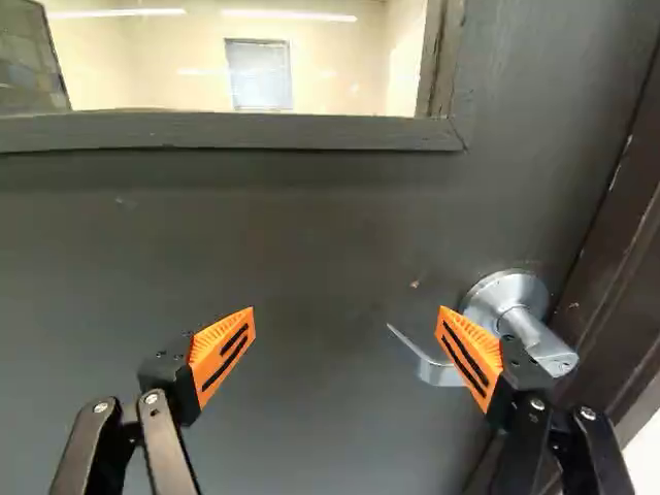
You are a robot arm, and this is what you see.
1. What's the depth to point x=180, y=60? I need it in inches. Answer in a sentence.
The estimated depth of point x=180, y=60 from the camera is 6.4 in.
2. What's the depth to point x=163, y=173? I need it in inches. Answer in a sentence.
The estimated depth of point x=163, y=173 from the camera is 6.9 in.
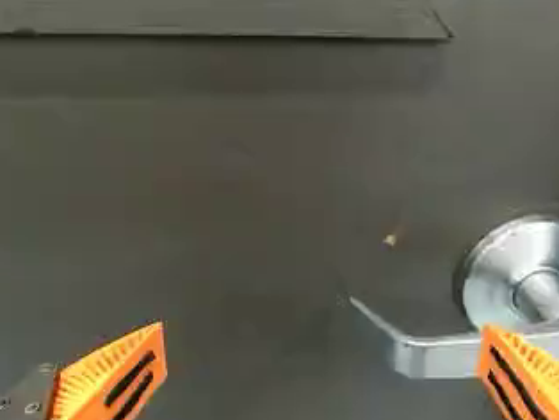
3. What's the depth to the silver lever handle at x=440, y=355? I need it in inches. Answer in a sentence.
The estimated depth of the silver lever handle at x=440, y=355 from the camera is 8.2 in.
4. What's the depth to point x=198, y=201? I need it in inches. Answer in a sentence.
The estimated depth of point x=198, y=201 from the camera is 9.5 in.
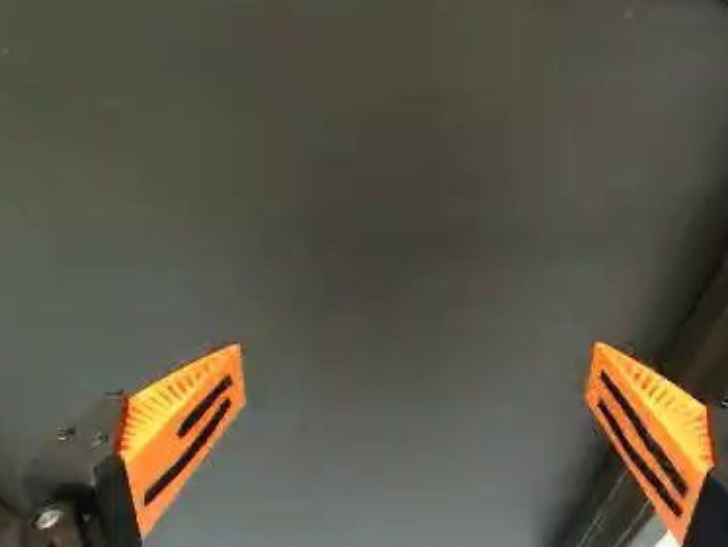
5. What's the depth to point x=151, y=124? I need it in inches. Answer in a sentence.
The estimated depth of point x=151, y=124 from the camera is 13.7 in.
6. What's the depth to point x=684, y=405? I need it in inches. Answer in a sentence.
The estimated depth of point x=684, y=405 from the camera is 5.3 in.
